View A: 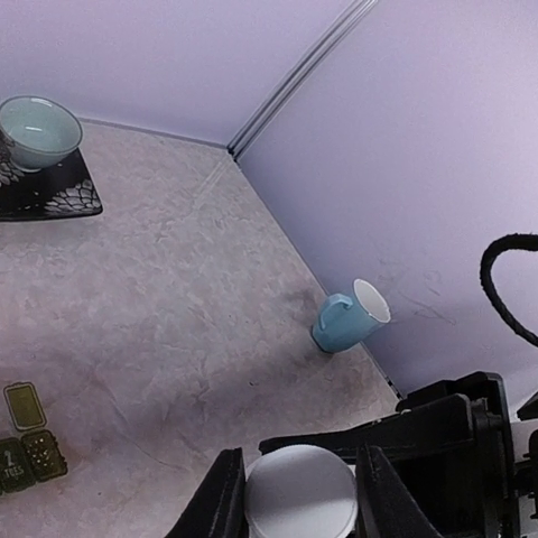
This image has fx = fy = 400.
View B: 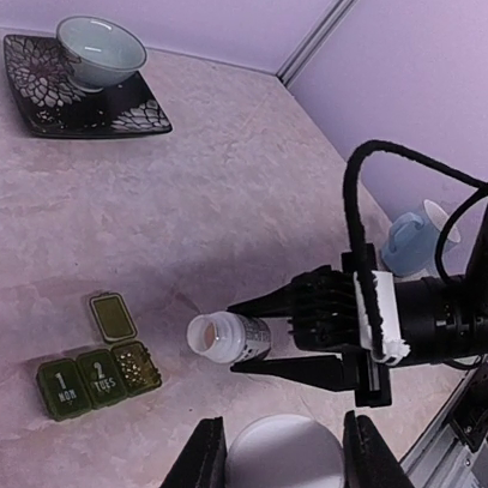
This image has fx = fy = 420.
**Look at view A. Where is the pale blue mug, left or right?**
Right

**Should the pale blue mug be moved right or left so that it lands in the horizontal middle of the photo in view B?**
Left

